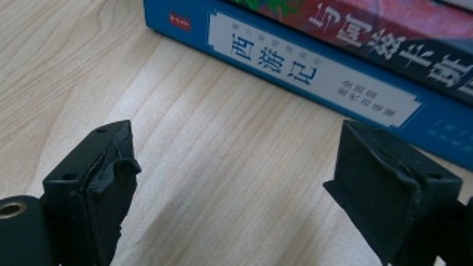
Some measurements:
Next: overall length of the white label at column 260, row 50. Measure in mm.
85
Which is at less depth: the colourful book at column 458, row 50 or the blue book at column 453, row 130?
colourful book
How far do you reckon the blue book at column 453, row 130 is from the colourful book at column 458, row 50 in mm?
34
